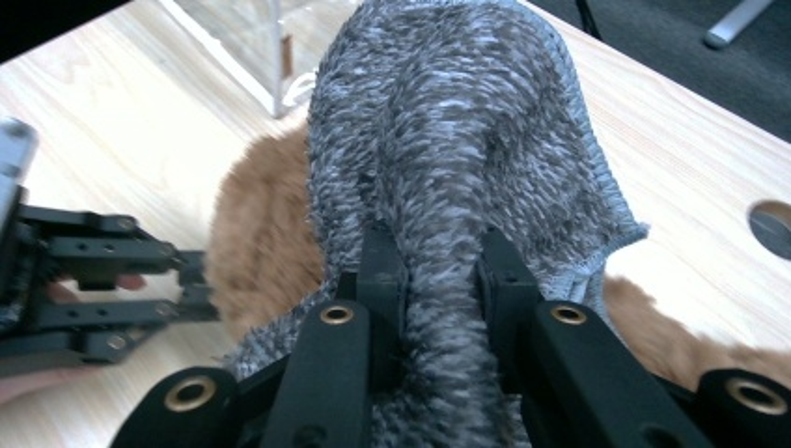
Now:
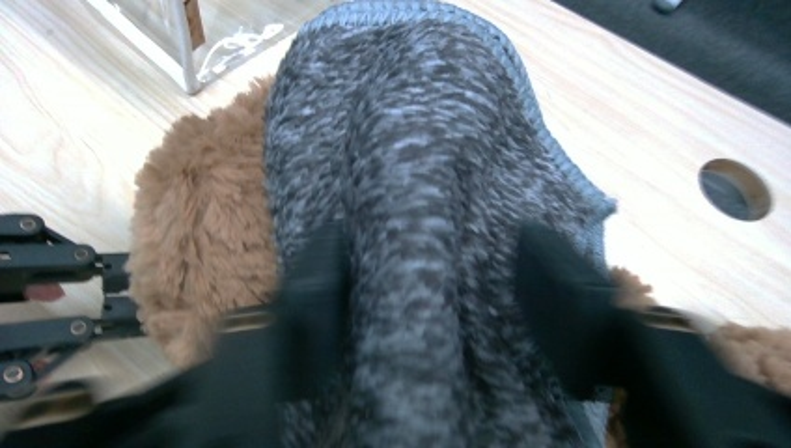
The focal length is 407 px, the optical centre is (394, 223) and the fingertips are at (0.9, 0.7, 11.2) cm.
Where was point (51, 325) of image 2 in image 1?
[141, 306]
